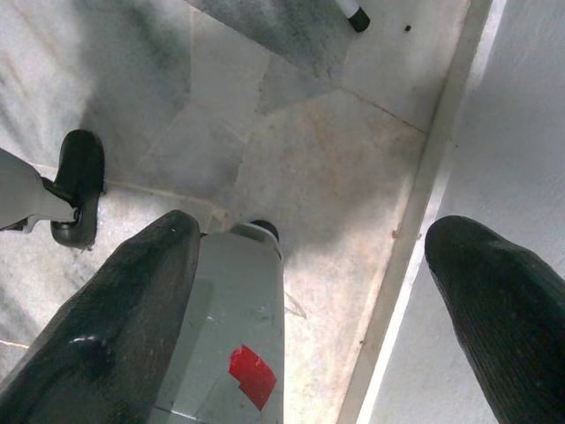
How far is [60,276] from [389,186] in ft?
1.939

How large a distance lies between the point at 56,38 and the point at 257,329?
2.186ft

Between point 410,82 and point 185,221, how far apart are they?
598mm

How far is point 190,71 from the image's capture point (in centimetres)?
59.4

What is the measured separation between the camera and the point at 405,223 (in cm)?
59.4

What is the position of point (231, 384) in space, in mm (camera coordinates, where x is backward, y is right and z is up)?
(-115, -16, -57)

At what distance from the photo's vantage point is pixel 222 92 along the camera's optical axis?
1.962 feet

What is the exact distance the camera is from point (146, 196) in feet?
2.006

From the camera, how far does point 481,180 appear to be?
43.6cm

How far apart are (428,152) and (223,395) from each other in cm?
55.8

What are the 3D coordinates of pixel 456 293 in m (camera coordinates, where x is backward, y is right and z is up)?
(-0.085, 0.042, -0.021)

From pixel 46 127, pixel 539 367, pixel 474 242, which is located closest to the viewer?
pixel 539 367

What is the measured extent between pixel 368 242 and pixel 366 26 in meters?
0.355

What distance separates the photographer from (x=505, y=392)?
0.068 meters

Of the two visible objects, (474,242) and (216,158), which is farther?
(216,158)

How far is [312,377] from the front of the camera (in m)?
0.635

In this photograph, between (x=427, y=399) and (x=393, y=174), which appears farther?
(x=393, y=174)

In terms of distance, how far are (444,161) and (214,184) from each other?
0.368 metres

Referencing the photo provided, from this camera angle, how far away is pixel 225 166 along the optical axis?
23.95 inches

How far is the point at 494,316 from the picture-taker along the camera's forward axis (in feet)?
0.231

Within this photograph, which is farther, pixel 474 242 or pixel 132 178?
pixel 132 178

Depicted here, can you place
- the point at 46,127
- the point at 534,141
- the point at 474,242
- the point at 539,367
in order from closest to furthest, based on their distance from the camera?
the point at 539,367 → the point at 474,242 → the point at 534,141 → the point at 46,127

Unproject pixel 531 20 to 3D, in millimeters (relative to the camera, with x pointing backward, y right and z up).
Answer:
(-427, 304, 226)
